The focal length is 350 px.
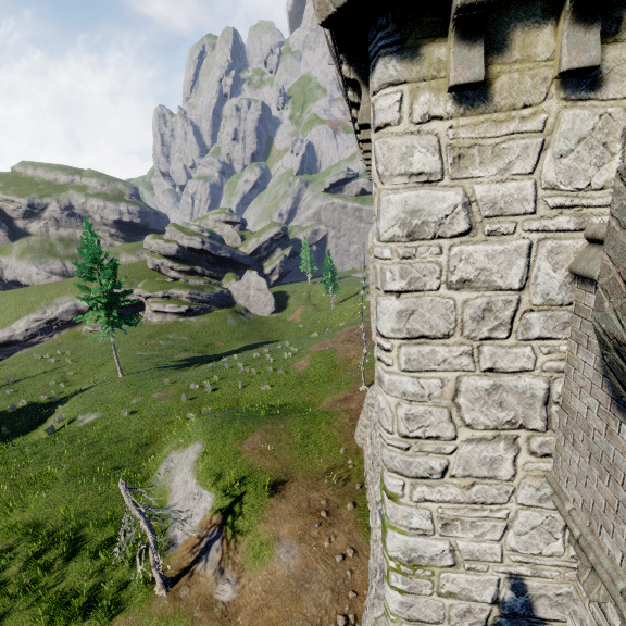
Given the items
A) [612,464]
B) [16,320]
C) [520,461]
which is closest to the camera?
[612,464]

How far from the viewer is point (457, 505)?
193 inches

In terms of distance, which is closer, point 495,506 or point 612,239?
point 612,239

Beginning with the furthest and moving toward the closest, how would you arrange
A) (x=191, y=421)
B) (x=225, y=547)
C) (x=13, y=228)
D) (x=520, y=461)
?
(x=13, y=228) → (x=191, y=421) → (x=225, y=547) → (x=520, y=461)

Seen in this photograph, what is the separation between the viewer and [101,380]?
35.0 metres

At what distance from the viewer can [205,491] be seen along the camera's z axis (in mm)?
14809

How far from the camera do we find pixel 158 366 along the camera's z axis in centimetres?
3826

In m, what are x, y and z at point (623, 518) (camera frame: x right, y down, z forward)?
(2.88, 1.92, 3.16)

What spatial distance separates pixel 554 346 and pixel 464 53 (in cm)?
331

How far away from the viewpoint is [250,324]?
60.1 meters

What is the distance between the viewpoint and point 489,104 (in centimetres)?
358

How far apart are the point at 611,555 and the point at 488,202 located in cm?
376

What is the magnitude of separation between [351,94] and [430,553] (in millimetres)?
7167

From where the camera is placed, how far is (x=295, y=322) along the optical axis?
205ft

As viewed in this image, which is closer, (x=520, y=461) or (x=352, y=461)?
(x=520, y=461)

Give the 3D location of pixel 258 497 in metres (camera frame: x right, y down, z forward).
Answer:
(-2.20, 7.44, 13.91)

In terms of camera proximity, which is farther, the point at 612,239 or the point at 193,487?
the point at 193,487

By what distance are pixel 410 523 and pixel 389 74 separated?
5884mm

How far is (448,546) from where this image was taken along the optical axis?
16.8ft

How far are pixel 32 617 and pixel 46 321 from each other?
182 feet

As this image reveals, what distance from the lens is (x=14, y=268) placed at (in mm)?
66585

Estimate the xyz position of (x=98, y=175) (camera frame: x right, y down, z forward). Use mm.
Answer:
(-49196, -31439, 81012)

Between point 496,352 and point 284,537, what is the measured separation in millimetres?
11471
